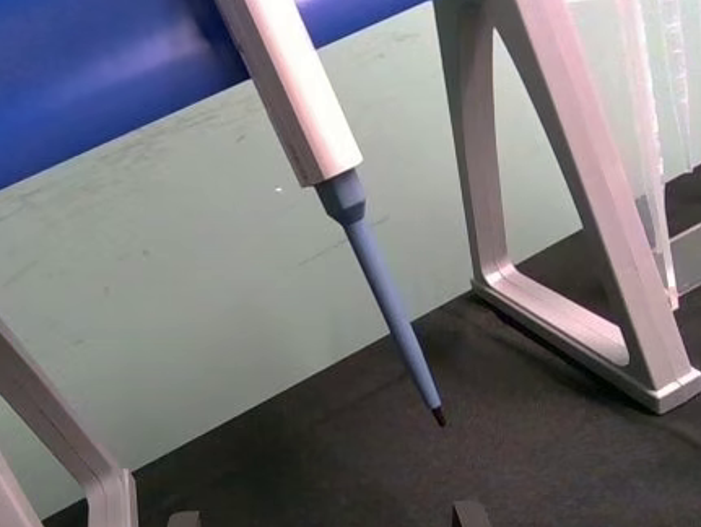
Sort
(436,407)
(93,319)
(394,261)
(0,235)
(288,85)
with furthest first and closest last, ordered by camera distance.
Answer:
(394,261) > (93,319) > (0,235) > (436,407) > (288,85)

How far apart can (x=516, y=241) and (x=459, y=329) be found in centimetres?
46.5

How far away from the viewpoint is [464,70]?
0.35m

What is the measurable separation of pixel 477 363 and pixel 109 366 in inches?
17.70

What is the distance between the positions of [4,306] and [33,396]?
1.112 ft

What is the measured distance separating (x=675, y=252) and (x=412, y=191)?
0.41 metres

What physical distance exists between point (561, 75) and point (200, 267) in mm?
495

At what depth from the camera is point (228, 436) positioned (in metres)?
0.41

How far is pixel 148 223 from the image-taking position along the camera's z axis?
2.145 feet

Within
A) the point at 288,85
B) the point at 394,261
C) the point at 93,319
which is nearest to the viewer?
the point at 288,85

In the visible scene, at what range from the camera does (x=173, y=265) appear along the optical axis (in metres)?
0.68

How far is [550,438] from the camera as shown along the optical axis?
319 mm

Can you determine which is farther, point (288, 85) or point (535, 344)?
point (535, 344)

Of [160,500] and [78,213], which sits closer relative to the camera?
[160,500]

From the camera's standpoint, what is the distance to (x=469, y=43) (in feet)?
1.09

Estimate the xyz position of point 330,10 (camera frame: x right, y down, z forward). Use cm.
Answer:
(-0.8, -9.7, 24.8)

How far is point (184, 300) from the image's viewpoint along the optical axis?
69.5 cm

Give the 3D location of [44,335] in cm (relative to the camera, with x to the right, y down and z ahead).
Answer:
(-31.7, 7.5, 63.9)

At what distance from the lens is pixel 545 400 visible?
343 mm

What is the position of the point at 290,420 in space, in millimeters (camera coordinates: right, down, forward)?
(-38, 99, 402)

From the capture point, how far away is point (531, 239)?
0.87 m

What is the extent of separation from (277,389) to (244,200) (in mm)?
238

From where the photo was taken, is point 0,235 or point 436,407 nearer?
point 436,407
